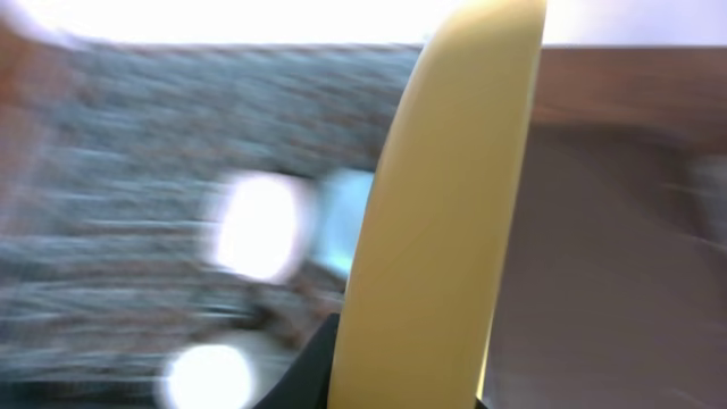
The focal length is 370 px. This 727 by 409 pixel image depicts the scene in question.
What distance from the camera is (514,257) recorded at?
0.433m

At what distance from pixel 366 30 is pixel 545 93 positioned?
0.286 metres

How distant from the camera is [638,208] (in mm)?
457

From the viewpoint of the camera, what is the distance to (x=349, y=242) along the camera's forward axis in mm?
324

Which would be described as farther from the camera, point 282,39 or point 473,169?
point 282,39

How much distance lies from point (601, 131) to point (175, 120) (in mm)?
587

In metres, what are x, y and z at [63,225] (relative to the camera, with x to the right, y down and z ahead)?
(-0.365, 0.025, 0.440)

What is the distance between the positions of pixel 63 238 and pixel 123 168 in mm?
105

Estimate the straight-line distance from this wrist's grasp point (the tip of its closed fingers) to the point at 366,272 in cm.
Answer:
3.4

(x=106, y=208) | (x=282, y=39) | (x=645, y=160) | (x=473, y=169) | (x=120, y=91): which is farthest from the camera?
(x=282, y=39)

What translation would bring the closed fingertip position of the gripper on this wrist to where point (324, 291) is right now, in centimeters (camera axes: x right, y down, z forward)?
(-4.6, 6.2, 31.5)

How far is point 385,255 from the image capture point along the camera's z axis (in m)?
0.068

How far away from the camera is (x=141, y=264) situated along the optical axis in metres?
0.421

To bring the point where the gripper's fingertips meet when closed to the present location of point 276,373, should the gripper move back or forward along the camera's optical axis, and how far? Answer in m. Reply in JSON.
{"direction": "forward", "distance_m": 0.270}

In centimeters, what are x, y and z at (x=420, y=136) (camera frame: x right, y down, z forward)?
(1.0, -1.3, 7.1)

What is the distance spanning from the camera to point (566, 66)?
0.564m

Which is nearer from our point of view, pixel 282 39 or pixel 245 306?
pixel 245 306

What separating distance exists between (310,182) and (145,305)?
0.229m

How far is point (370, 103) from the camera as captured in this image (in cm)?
51.7

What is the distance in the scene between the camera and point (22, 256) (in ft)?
1.345

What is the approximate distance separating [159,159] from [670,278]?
0.638 metres

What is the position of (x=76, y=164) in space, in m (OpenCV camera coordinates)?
(-0.376, -0.053, 0.473)

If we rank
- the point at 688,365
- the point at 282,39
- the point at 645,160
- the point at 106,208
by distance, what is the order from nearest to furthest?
1. the point at 688,365
2. the point at 106,208
3. the point at 645,160
4. the point at 282,39

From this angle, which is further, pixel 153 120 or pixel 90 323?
pixel 153 120

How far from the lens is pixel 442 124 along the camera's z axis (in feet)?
0.229

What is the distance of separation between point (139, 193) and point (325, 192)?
0.838ft

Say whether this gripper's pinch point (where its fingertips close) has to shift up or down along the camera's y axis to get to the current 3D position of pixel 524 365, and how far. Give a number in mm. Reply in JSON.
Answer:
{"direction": "down", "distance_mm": 134}
